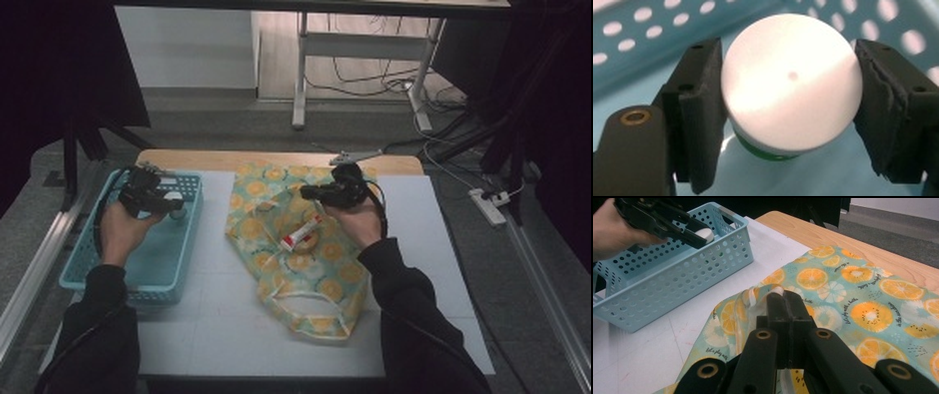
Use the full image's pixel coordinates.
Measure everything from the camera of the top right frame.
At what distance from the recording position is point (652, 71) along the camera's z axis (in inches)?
6.90

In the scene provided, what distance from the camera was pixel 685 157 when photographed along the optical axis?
0.084 meters

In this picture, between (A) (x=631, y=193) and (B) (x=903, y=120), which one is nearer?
(A) (x=631, y=193)

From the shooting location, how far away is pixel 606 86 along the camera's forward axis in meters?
0.172

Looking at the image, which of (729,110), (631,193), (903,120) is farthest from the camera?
(729,110)

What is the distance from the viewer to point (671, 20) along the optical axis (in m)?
0.160

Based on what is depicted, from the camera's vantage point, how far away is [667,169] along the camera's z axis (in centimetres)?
6.4

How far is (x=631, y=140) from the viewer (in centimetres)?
7.0

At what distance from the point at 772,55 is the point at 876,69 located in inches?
1.24

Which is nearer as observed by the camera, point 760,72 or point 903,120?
point 903,120

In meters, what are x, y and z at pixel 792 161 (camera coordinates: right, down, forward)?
(0.013, 0.032, 0.164)

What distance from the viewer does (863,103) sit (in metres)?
0.104

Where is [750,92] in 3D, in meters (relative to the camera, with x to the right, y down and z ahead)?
(-0.005, -0.002, 0.100)

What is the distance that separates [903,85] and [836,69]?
0.085 feet

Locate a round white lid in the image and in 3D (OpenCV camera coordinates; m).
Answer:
(791,83), at (0.008, -0.004, 0.100)

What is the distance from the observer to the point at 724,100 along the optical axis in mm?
102

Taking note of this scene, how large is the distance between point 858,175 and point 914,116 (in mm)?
92

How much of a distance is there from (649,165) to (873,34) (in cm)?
10.0
